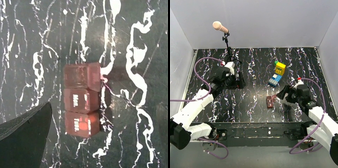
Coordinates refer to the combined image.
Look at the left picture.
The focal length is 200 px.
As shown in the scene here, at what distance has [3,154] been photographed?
0.085 m

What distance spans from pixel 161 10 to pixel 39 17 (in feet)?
0.622

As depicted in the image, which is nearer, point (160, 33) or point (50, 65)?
point (160, 33)

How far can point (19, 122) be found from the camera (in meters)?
0.105

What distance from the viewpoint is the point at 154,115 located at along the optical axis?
0.192m

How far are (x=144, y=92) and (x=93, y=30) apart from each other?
9.7 centimetres

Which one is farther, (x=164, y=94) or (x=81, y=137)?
(x=81, y=137)

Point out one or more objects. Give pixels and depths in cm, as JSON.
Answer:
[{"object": "dark red-brown box", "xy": [81, 99], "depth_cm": 22.7}]

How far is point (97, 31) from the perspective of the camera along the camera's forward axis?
0.758 ft

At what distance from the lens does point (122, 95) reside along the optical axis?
0.216m

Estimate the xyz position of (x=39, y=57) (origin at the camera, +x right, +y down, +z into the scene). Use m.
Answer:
(-0.069, -0.041, 0.311)

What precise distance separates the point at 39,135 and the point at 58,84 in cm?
16.1

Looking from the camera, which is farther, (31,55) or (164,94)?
(31,55)

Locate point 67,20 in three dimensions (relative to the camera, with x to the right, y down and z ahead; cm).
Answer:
(-2.1, -8.5, 26.2)

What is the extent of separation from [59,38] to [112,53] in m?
0.090

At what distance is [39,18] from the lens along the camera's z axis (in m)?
0.301

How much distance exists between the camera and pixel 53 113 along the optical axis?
29.9 cm

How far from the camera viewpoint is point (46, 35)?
29.3cm
